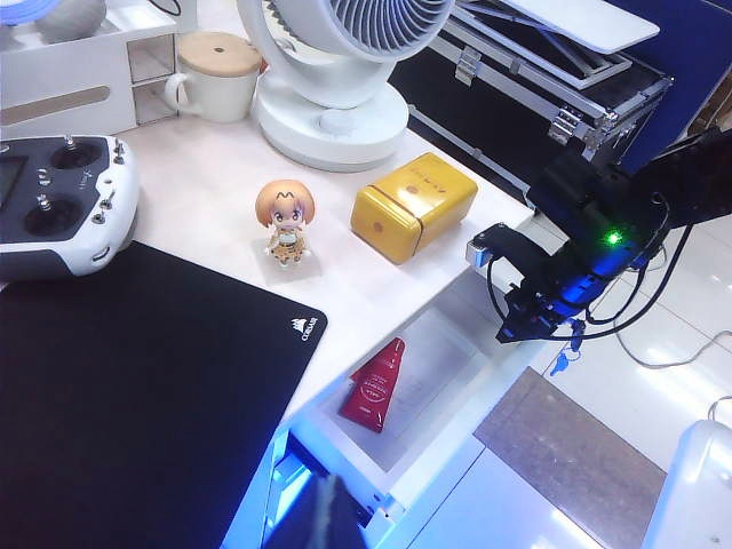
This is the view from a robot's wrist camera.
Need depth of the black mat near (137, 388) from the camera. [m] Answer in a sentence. In camera coordinates, the black mat near (137, 388) has a depth of 0.422 m.
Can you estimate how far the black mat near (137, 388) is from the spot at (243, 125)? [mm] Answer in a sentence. From the spot at (243, 125) to the black mat near (137, 388) it is 403 mm.
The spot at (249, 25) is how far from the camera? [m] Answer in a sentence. The distance between the lens and the spot at (249, 25) is 0.594 m.
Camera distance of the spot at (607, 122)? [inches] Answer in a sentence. In this image, the depth of the spot at (607, 122) is roughly 62.1 in.
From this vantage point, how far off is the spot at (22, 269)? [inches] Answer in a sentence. The depth of the spot at (22, 269) is 17.3 in.
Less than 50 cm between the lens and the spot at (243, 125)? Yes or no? no
